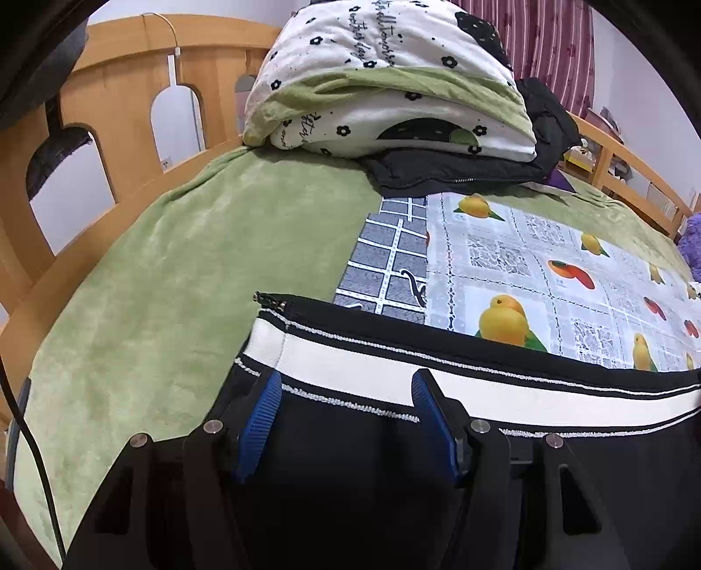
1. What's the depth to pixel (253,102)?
0.444 m
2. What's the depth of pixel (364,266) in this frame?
0.263 m
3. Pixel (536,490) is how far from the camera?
0.049 m
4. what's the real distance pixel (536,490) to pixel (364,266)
0.235 m
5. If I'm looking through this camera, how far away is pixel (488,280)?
0.251 m
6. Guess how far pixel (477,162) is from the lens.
0.398 m
